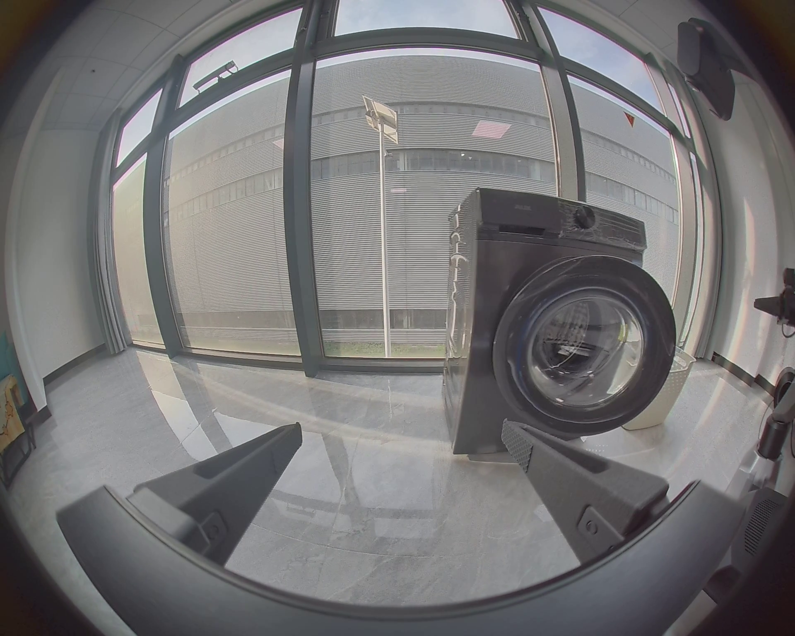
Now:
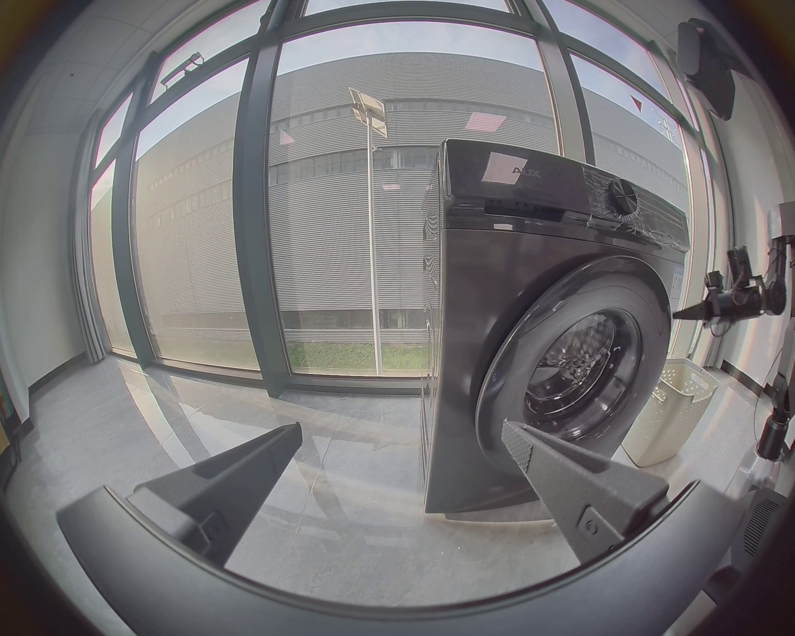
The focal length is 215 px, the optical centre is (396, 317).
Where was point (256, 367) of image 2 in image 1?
[294, 351]
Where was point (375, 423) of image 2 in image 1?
[403, 393]
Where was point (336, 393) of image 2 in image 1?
[366, 372]
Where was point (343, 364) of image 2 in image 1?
[372, 347]
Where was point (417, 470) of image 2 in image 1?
[443, 426]
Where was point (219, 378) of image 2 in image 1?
[254, 363]
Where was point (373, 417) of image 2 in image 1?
[401, 389]
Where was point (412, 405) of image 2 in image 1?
[434, 380]
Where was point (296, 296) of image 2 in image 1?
[334, 288]
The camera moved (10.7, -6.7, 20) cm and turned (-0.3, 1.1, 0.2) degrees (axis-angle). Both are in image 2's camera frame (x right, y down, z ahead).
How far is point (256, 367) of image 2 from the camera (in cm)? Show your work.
Match in image 1: (294, 351)
Lens distortion: too large to triangulate
Depth ≈ 109.2 cm
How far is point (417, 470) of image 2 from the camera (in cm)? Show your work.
Match in image 1: (443, 426)
Lens distortion: too large to triangulate
Depth ≈ 61.8 cm
